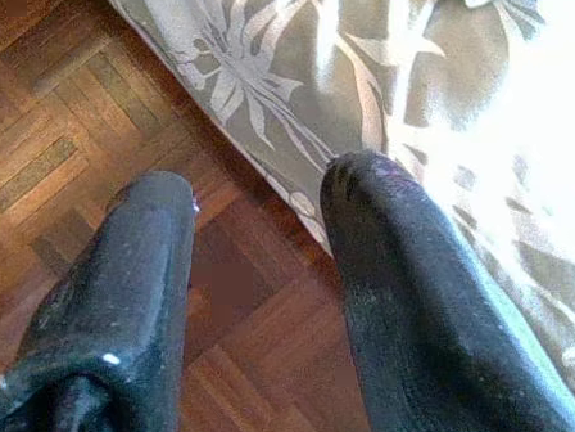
- true distance the spot at pixel (x=408, y=232) to the spot at pixel (x=524, y=188): 9.0 inches
- closer one (the spot at pixel (x=408, y=232), the spot at pixel (x=489, y=111)): The spot at pixel (x=408, y=232)
- the spot at pixel (x=524, y=188) depth value: 10.7 inches
- foreground pick, the spot at pixel (x=93, y=52) vs the spot at pixel (x=347, y=145): The spot at pixel (x=347, y=145)
